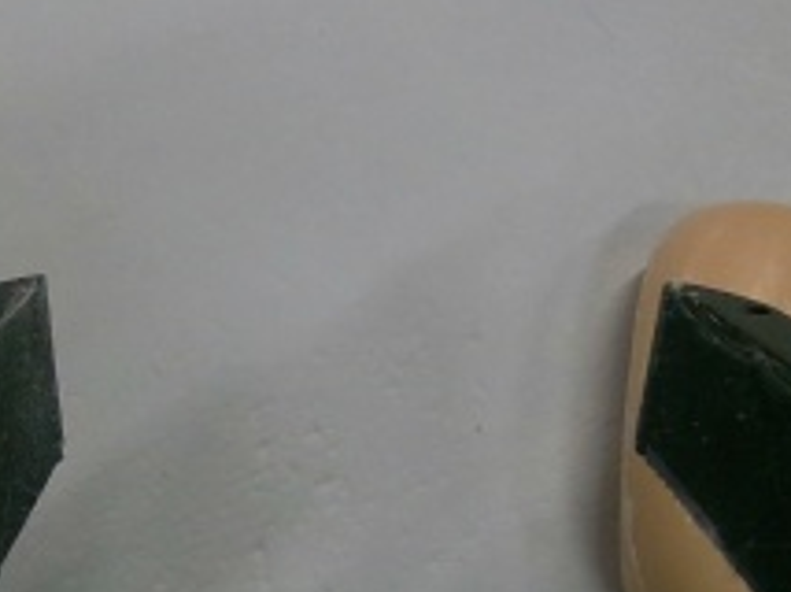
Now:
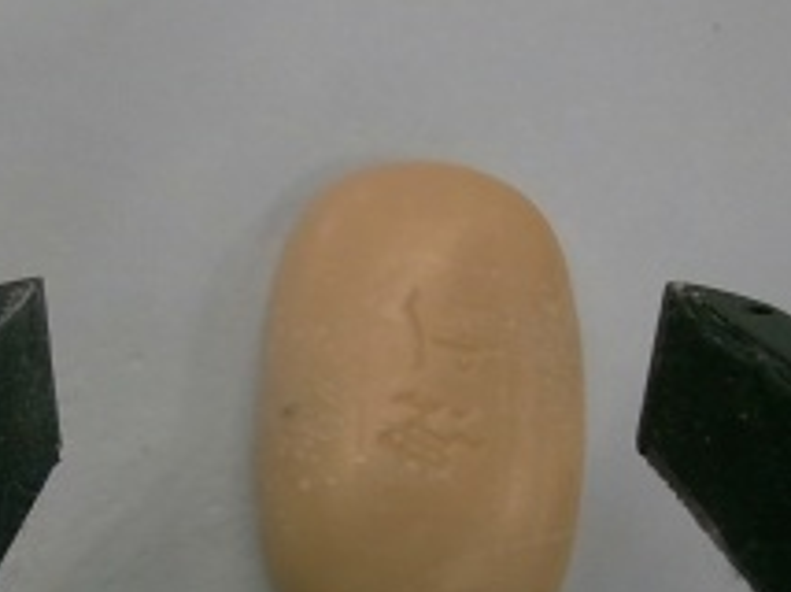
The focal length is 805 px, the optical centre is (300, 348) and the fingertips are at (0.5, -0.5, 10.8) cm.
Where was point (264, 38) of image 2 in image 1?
[599, 81]
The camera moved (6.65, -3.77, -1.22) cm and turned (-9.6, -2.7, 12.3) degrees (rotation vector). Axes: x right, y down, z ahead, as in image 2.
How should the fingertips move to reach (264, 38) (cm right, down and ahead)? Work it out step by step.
Match in image 1: (599, 81)
Lens distortion: small
Corrected for the turn = (599, 81) rotated by (9.6, 2.7, -12.3) degrees = (583, -155)
Shift in x = 583 − 264 = 319 px
Pixels from centre = 583 − 300 = 283 px
Depth = (focal length × move right − pixels from centre × move ahead) / shift = (805 × 6.65 − 283 × (-1.22)) / 319 = (5353.25 − (-345.26)) / 319 = 5698.51 / 319 = 17.9 cm
Right of the camera = (x − centre x) × depth / focal length = (264 − 300) × 17.9 / 805 = -0.8 cm
Down from the camera = (y − centre y) × depth / focal length = (38 − 348) × 17.9 / 805 = -6.9 cm
From the fingertips = (right, down, depth) − fingertips = (-0.8, -6.9, 17.9) − (0.5, -0.5, 10.8) = (-1.3, -6.4, 7.1) cm
Between the fingers? no
